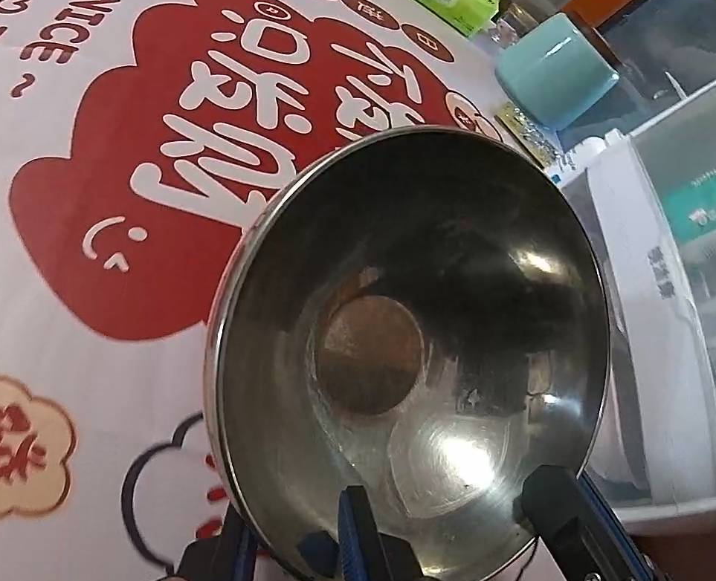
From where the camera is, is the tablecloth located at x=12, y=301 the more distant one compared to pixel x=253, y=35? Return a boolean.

False

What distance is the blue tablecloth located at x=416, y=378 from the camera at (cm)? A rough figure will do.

No blue tablecloth visible.

